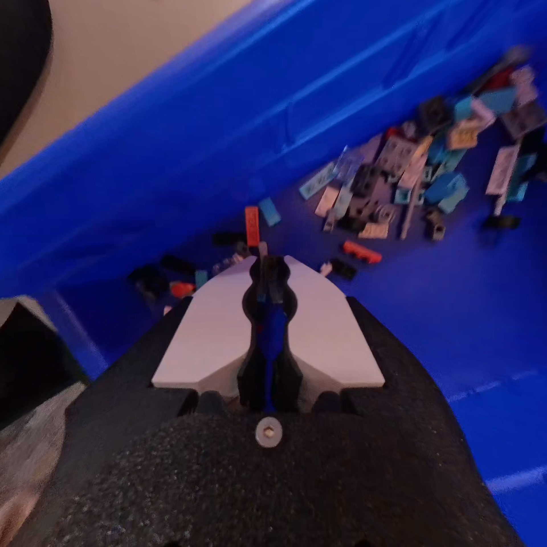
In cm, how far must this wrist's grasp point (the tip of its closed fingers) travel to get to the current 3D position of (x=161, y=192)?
7.6

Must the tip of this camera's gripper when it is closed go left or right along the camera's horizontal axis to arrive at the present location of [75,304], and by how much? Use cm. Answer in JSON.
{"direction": "left", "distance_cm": 10.5}

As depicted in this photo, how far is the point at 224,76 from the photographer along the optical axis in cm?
5.0

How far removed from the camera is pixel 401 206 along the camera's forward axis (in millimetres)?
141

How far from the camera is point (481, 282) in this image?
14.5 centimetres

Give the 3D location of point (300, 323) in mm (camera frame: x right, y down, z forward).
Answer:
(10, 18, 83)

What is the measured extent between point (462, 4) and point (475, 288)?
140 millimetres

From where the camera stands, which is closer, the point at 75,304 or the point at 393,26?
the point at 393,26

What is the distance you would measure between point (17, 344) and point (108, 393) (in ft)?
1.227

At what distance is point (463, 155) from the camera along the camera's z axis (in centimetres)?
13.3

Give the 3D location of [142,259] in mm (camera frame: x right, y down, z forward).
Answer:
(-82, -9, 144)

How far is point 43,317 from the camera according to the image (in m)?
0.178

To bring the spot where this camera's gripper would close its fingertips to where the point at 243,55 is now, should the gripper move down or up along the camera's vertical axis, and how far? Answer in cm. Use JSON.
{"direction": "up", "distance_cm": 3.7}

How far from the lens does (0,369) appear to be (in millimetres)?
277

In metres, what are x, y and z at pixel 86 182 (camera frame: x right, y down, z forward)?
(-0.050, -0.024, 0.061)

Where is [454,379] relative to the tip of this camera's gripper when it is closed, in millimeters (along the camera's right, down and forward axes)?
(127, 81, 14)

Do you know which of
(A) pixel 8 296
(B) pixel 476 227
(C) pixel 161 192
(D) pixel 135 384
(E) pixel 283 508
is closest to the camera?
(E) pixel 283 508

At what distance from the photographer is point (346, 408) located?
6.2cm

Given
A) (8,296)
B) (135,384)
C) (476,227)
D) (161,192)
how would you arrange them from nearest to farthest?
(135,384) < (161,192) < (8,296) < (476,227)

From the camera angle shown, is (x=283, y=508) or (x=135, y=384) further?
(x=135, y=384)

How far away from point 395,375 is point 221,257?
4.78 inches

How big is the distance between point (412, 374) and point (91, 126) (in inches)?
4.02

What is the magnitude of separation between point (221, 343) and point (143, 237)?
0.241 ft

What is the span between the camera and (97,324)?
0.130m

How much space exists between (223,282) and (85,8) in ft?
0.613

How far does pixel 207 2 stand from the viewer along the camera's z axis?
5.14 inches

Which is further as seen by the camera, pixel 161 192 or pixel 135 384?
pixel 161 192
